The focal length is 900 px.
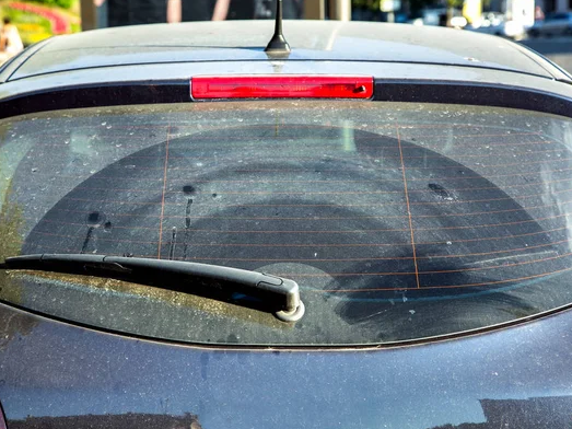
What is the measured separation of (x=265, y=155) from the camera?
210cm

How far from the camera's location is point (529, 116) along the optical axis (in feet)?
7.15

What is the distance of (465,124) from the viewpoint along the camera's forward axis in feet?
7.05

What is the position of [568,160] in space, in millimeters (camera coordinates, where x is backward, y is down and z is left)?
(-2172, -130, -679)

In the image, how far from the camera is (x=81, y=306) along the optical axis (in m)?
1.91

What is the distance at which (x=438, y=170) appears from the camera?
6.88 ft

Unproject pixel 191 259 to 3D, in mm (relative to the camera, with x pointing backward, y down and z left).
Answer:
(-1966, 99, 206)

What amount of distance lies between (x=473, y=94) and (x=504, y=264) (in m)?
0.42

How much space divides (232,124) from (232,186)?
17cm

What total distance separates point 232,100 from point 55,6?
122 ft

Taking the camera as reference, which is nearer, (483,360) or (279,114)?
(483,360)

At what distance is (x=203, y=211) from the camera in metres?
2.02

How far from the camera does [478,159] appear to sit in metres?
2.14

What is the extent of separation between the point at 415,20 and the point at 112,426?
238 feet

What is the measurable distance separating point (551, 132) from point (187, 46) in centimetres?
103

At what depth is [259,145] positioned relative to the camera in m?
2.10

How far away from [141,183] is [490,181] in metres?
0.81

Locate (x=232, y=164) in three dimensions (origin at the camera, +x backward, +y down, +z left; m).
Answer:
(-2.09, -0.12, 0.12)

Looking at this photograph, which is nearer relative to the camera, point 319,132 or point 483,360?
point 483,360

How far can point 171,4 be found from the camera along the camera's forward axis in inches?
304
